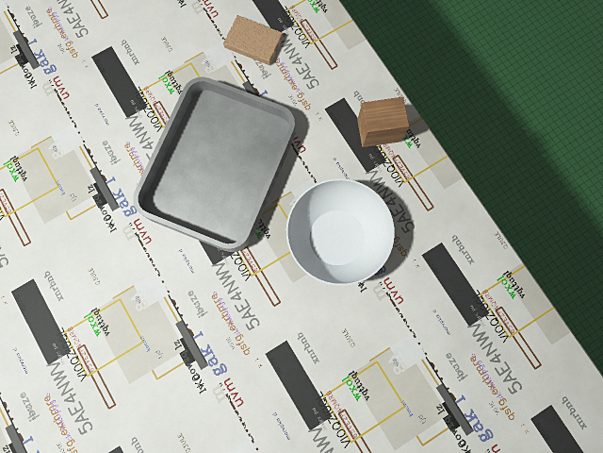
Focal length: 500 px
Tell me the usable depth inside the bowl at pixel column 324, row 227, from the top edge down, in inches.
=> 1.5
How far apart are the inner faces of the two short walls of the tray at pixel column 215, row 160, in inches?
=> 5.9
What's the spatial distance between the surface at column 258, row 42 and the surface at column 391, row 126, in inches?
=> 7.1
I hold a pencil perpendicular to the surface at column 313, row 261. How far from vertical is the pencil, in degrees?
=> 49
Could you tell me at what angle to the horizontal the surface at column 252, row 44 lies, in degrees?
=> 0
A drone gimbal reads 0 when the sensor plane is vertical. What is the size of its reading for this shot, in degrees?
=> 79
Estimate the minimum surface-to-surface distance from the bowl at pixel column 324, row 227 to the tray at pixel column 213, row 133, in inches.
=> 1.3
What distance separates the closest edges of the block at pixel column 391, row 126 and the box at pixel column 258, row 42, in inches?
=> 4.5
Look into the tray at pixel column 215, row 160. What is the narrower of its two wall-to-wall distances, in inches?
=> 4.5
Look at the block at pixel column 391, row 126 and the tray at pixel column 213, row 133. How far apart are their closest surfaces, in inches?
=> 2.7
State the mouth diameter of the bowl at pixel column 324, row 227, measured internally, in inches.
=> 4.0
